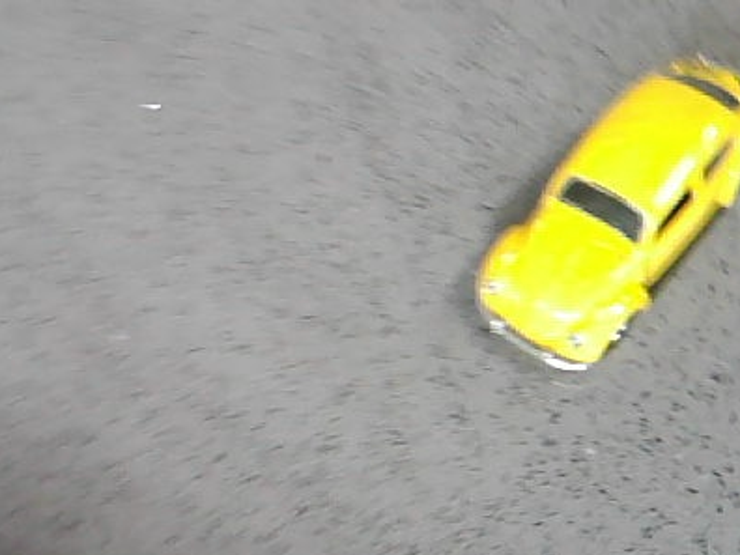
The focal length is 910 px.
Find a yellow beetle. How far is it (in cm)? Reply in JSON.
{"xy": [668, 157], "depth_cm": 27.3}
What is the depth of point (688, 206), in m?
0.278
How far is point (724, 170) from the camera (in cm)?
28.4
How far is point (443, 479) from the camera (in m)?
0.296
